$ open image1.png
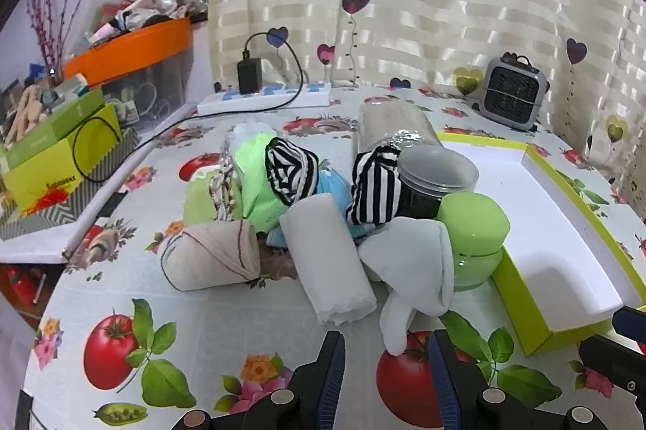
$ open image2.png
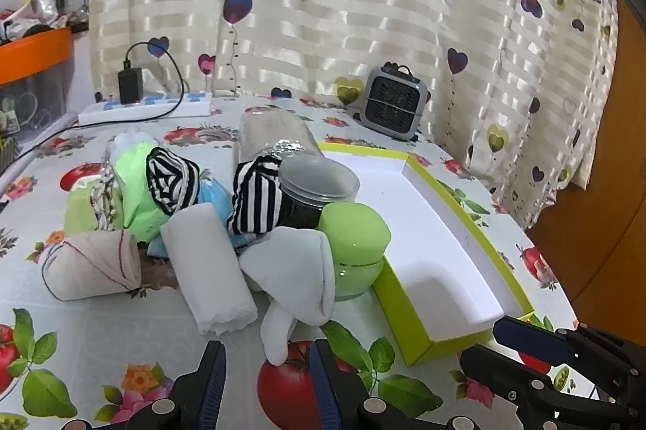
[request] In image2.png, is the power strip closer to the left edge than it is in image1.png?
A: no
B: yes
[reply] B
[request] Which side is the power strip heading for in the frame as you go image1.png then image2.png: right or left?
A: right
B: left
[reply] B
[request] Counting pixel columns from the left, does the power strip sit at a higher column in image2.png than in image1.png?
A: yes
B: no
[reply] B
